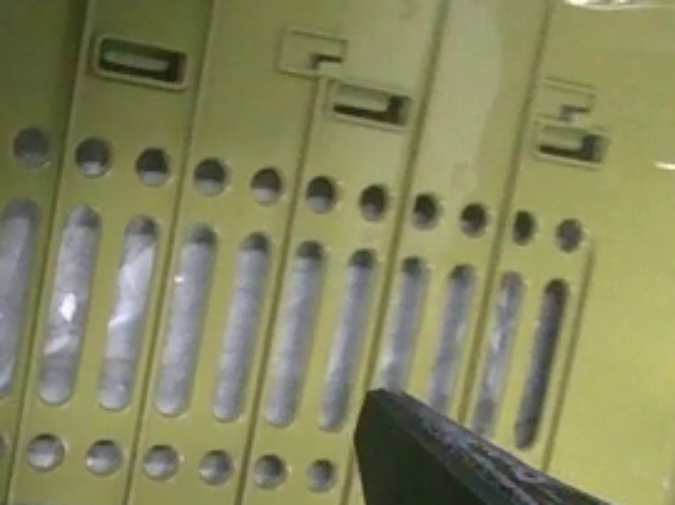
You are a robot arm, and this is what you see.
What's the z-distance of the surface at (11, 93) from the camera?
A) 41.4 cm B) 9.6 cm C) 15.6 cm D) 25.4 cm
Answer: D
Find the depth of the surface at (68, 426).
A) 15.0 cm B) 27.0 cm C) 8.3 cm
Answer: B
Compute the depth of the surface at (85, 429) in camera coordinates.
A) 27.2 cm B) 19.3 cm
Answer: A
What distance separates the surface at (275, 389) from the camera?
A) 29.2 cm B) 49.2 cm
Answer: A
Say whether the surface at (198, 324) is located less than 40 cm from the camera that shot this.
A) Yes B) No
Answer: A
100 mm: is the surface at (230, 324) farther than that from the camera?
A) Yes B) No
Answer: A
